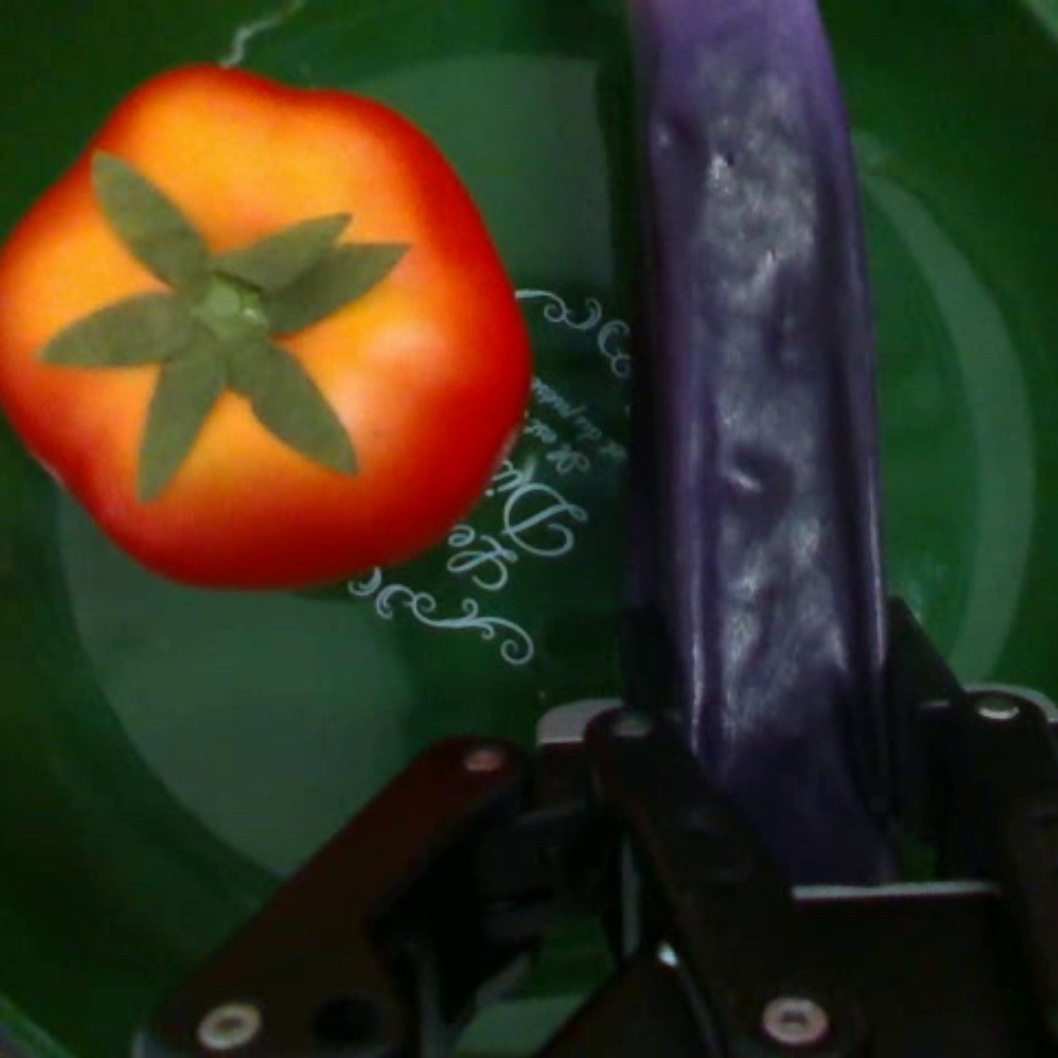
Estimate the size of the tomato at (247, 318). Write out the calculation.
Real size ≈ 6.8 cm
Endpoints: (76, 166), (464, 511)
Apparent size = √((464 - 76)² + (511 - 166)²) = 519 px
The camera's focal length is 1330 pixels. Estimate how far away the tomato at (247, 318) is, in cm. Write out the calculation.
Depth = focal length · real size / apparent size = 1330 · 6.8 / 519 = 17.4 cm
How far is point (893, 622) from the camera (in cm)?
17.9
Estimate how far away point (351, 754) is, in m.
0.214
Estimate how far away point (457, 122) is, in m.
0.221
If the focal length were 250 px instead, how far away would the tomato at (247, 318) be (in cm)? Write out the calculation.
Depth = focal length · real size / apparent size = 250 · 6.8 / 519 = 3.3 cm
